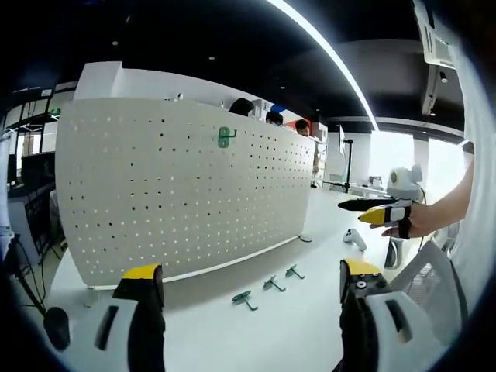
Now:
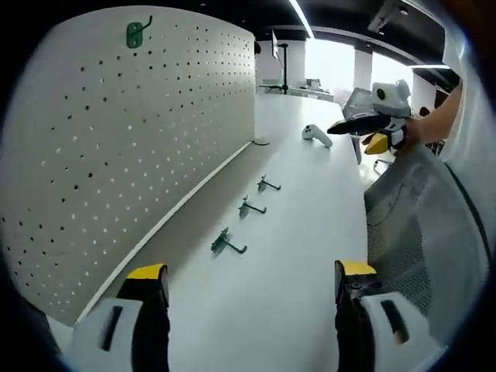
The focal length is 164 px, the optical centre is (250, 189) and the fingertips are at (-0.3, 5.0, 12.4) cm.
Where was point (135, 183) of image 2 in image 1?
[188, 228]
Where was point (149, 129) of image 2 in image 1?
[213, 198]
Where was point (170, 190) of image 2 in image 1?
[213, 246]
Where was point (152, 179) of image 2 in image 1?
[201, 232]
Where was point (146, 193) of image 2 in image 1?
[193, 240]
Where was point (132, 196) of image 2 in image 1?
[183, 236]
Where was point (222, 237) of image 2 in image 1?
[243, 295]
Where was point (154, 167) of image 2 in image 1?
[206, 225]
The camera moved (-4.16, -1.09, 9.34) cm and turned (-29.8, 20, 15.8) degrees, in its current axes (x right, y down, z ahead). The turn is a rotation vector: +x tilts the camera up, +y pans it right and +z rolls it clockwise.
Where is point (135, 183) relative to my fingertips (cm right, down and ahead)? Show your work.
Match in image 1: (188, 228)
Lens distortion: too large to triangulate
Depth by eye ≈ 19.8 cm
Right of the camera ≈ -16.9 cm
Down from the camera ≈ -0.9 cm
Offset = (right, down, depth) - fingertips = (-16.9, -0.9, 19.8) - (-0.3, 5.0, 12.4) = (-16.6, -5.9, 7.4) cm
Between the fingers? no
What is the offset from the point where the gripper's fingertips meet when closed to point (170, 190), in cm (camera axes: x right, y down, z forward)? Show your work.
Match in image 1: (213, 246)
Lens distortion: too large to triangulate
Depth by eye ≈ 27.3 cm
Right of the camera ≈ -14.4 cm
Down from the camera ≈ 0.2 cm
Offset = (right, down, depth) - fingertips = (-14.4, 0.2, 27.3) - (-0.3, 5.0, 12.4) = (-14.1, -4.8, 14.9) cm
Between the fingers? no
